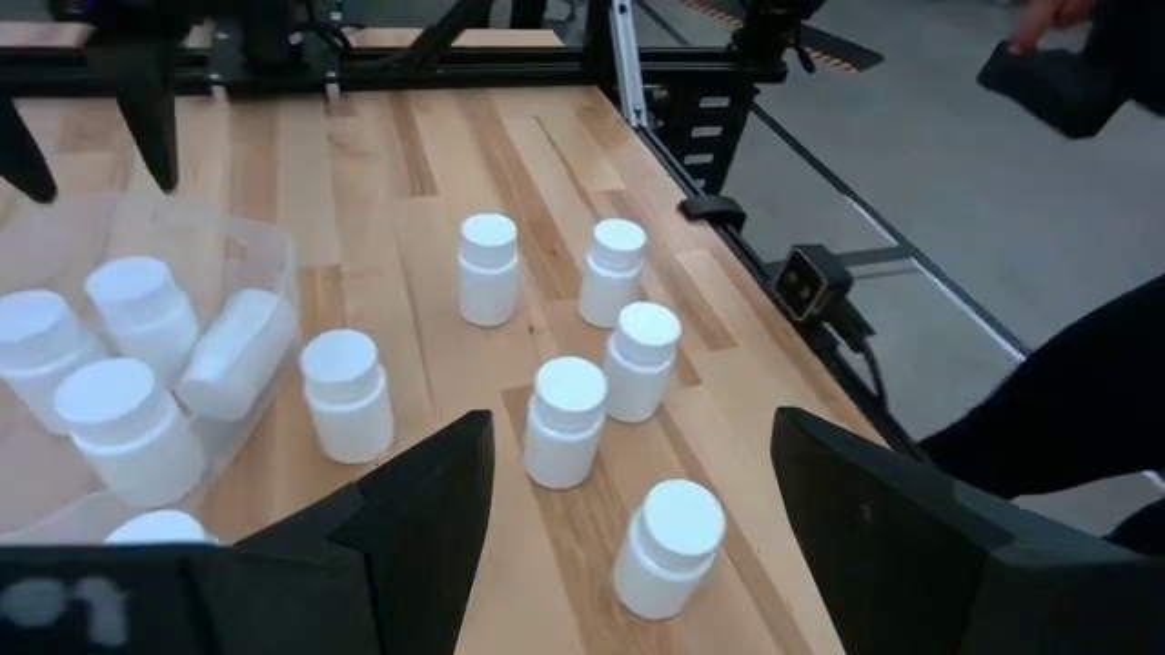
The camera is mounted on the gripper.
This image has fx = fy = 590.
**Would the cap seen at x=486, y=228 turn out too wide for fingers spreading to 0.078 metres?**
no

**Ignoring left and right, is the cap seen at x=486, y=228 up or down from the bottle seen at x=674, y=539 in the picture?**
up

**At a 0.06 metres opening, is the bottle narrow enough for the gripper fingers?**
yes

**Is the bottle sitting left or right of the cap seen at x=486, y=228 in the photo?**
right

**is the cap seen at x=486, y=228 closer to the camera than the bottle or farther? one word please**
farther

